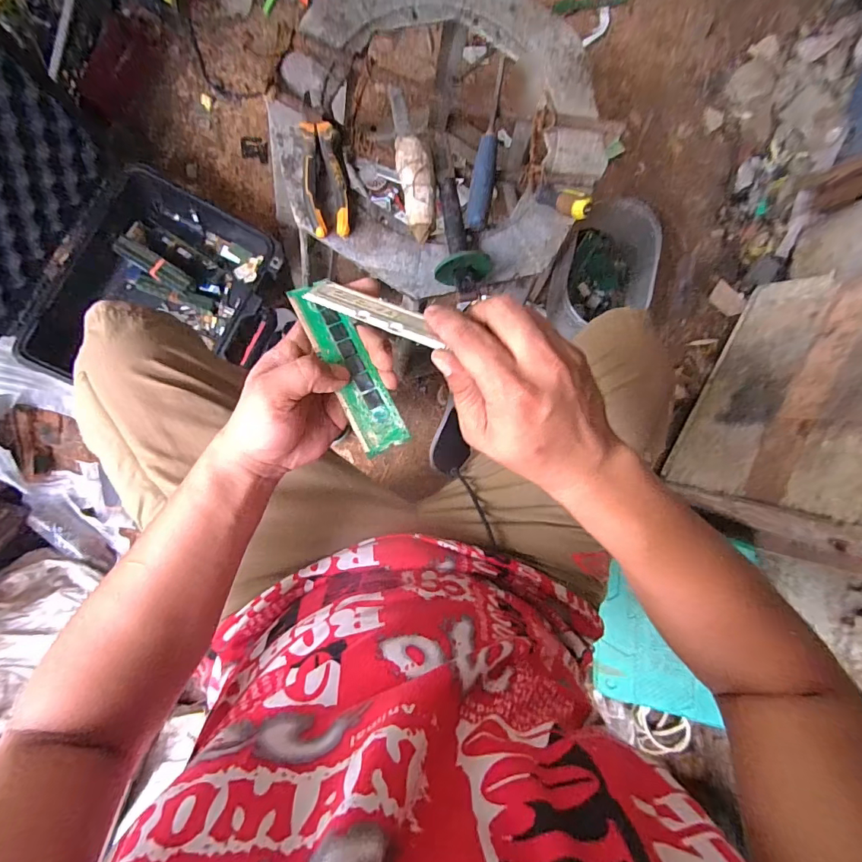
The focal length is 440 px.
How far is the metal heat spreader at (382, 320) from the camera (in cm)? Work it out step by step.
Edge pixels: (306, 292), (444, 345)
Physical size across the line of sight ≈ 9.6 cm
Apparent size = √((444 − 306)² + (345 − 292)²) = 148 px
Depth = focal length × physical size ÷ apparent size = 440 × 9.6 ÷ 148 = 28.5 cm
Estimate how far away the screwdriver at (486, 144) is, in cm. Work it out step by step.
Edge pixels: (500, 57), (475, 233)
Physical size across the line of sight ≈ 21.2 cm
Apparent size = √((500 − 475)² + (233 − 57)²) = 178 px
Depth = focal length × physical size ÷ apparent size = 440 × 21.2 ÷ 178 = 52.4 cm
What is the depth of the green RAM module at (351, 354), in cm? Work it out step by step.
Edge pixels: (309, 287), (390, 449)
Physical size across the line of sight ≈ 12.2 cm
Apparent size = √((390 − 309)² + (449 − 287)²) = 181 px
Depth = focal length × physical size ÷ apparent size = 440 × 12.2 ÷ 181 = 29.7 cm
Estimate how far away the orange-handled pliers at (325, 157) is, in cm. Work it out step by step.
Edge pixels: (308, 92), (320, 238)
Physical size across the line of sight ≈ 16.4 cm
Apparent size = √((320 − 308)² + (238 − 92)²) = 146 px
Depth = focal length × physical size ÷ apparent size = 440 × 16.4 ÷ 146 = 49.4 cm
